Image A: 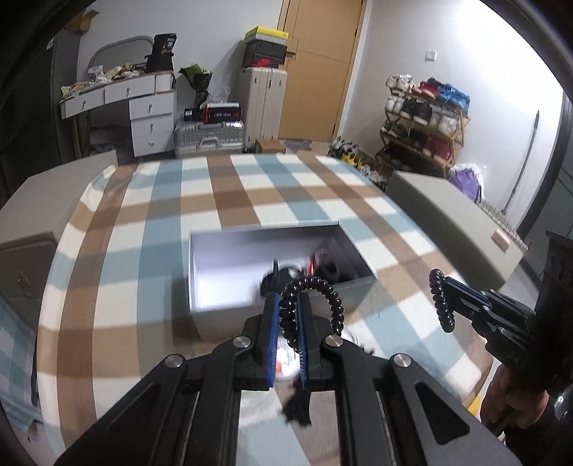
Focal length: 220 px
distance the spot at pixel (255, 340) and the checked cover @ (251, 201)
13.3in
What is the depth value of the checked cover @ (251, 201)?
15.5in
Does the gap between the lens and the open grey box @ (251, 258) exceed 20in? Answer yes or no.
No
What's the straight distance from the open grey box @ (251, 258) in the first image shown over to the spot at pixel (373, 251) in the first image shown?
7.9in
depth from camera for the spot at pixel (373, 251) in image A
13.5in
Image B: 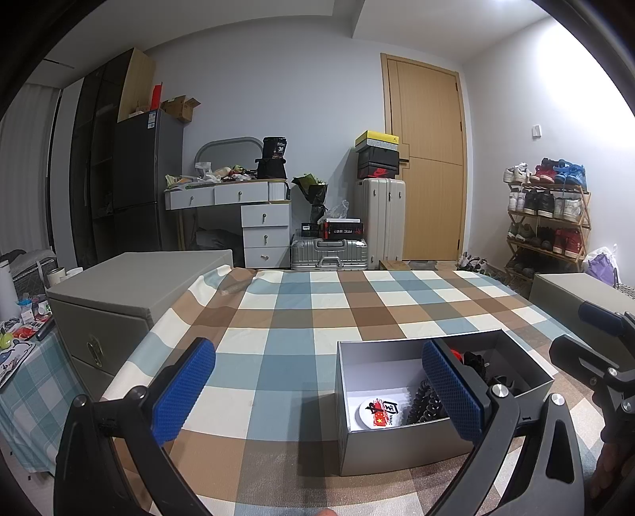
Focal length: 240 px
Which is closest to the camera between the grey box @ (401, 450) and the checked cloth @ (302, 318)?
The grey box
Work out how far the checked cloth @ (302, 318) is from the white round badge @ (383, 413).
8.4in
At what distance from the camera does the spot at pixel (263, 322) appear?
14.1in
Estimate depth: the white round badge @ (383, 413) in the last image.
7.2in
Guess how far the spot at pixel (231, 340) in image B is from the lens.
12.1in
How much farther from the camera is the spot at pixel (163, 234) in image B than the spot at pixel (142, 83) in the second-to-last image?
27.1in
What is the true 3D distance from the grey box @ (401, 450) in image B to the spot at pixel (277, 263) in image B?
65.5in
